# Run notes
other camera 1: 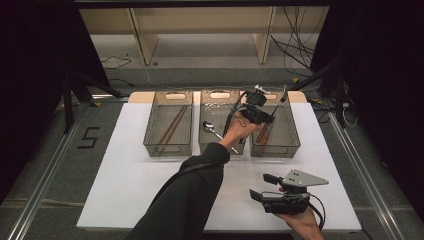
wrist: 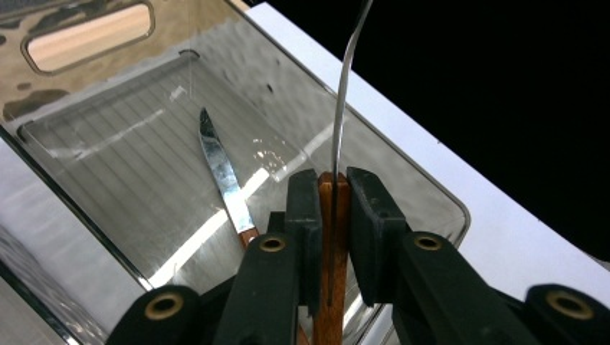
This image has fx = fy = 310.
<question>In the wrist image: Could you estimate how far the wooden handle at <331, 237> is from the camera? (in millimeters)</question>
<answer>95 millimeters.</answer>
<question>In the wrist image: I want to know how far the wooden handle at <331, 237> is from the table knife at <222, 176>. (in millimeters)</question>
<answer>158 millimeters.</answer>
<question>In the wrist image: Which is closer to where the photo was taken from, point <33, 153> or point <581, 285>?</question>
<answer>Point <33, 153>.</answer>
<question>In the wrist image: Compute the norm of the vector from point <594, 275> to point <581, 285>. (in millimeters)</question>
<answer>23 millimeters.</answer>
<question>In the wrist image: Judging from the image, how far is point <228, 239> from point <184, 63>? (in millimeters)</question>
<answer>166 millimeters.</answer>
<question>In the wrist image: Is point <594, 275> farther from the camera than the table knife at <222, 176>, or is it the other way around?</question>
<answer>Point <594, 275>.</answer>
